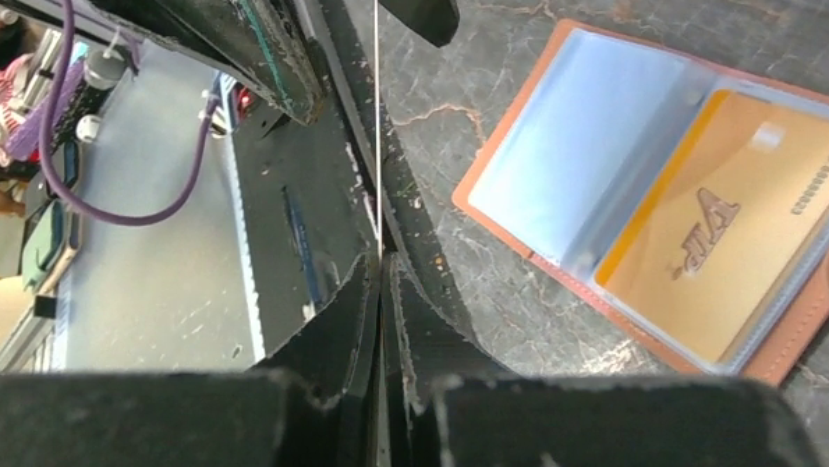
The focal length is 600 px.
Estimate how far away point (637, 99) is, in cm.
24.0
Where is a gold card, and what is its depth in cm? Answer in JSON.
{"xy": [765, 161], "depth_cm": 20.1}
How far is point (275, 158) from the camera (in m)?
0.45
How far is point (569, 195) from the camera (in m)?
0.25
